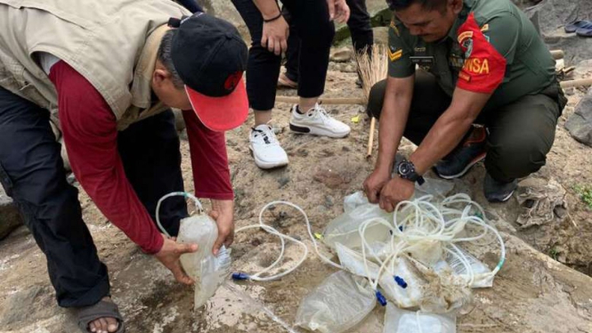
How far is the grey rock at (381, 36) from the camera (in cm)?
543.0
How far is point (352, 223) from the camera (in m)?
2.206
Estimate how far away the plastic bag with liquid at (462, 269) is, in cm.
200.2
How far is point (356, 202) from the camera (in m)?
2.412
